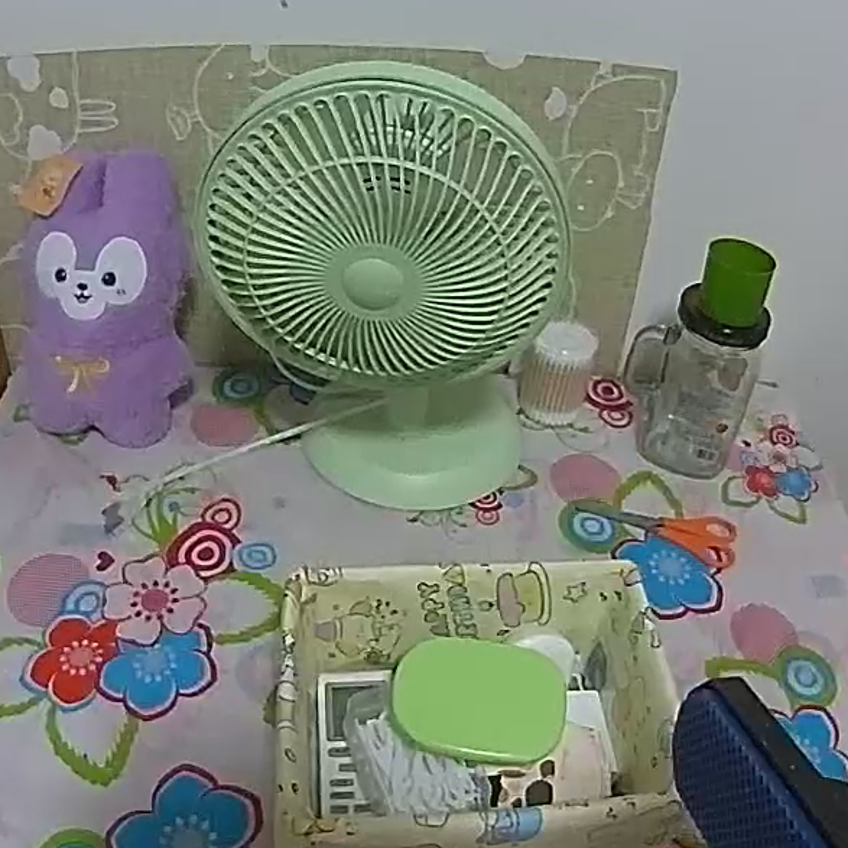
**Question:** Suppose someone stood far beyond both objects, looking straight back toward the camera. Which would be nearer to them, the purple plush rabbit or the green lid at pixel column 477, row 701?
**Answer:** the purple plush rabbit

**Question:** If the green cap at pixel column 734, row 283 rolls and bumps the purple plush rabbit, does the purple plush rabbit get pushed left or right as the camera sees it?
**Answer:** left

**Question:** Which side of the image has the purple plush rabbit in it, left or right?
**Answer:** left

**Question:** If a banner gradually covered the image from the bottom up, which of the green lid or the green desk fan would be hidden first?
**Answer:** the green lid

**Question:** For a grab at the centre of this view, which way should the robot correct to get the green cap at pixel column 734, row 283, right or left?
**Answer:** right

